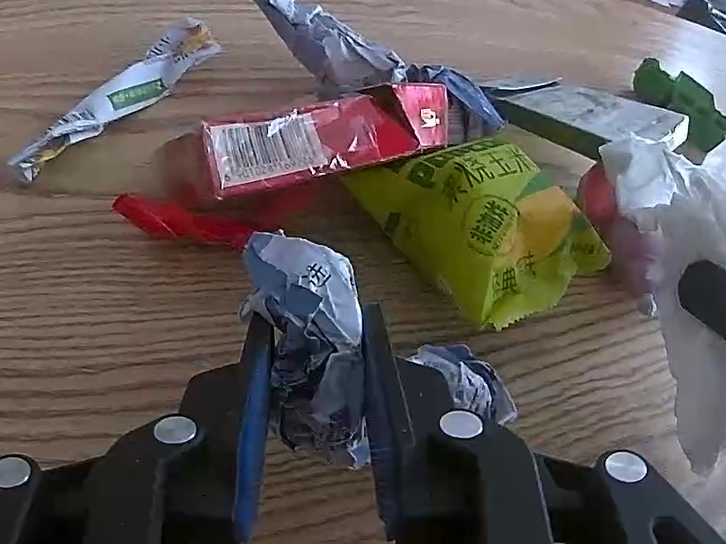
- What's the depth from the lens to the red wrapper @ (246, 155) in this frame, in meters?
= 0.15
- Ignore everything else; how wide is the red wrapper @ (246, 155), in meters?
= 0.02
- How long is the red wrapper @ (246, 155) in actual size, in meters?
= 0.11
